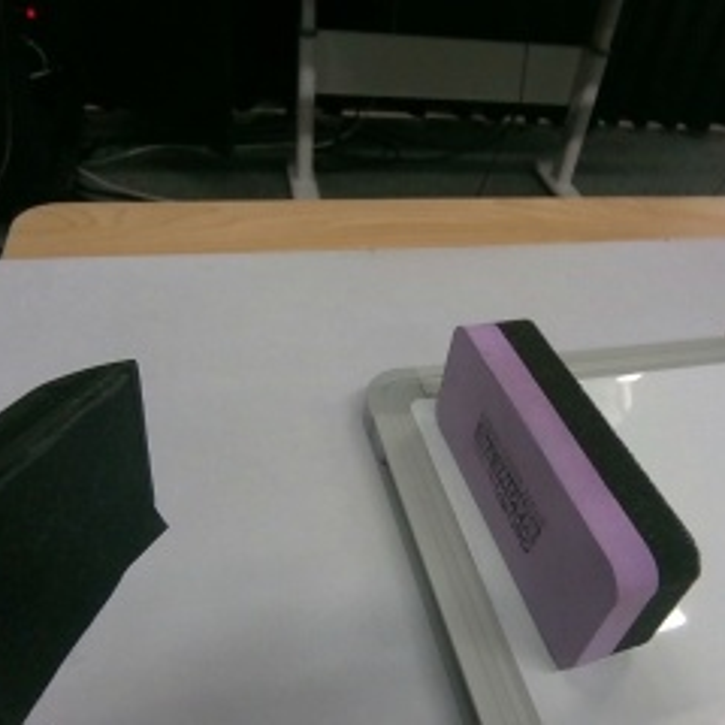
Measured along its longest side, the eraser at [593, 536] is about 4 inches.
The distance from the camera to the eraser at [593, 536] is 7 inches.
